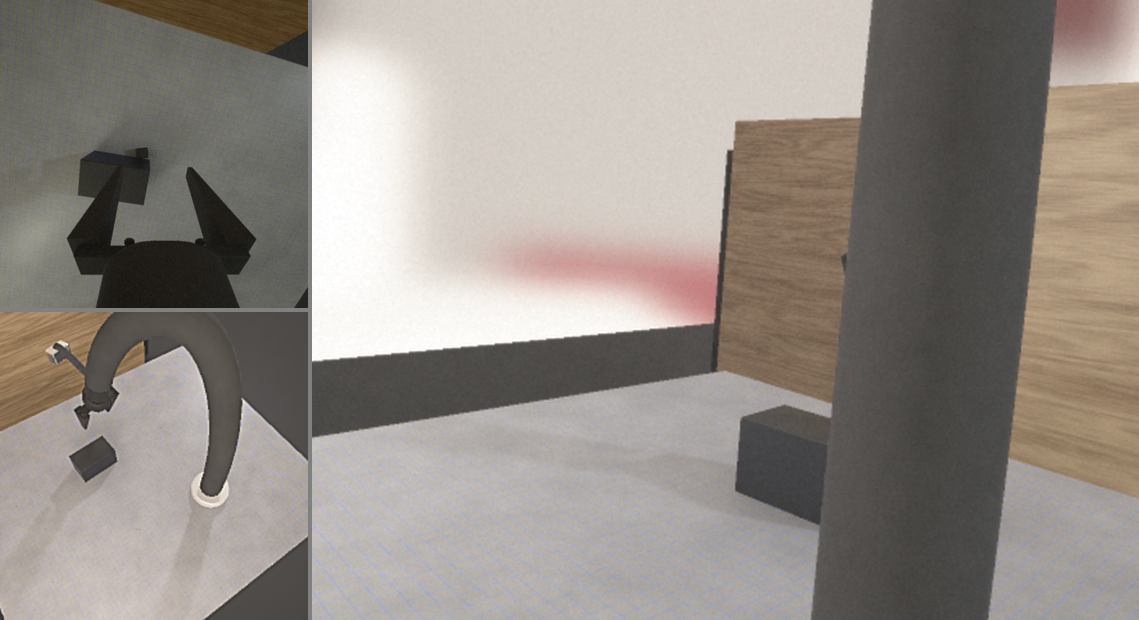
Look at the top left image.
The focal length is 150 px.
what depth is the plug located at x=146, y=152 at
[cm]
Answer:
24.7 cm
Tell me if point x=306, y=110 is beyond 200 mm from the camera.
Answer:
Yes
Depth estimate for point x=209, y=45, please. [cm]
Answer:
22.8 cm
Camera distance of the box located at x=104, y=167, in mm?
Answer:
205 mm
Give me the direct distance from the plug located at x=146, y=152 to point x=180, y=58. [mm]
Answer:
153 mm
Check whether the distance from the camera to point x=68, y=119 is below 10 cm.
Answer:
No
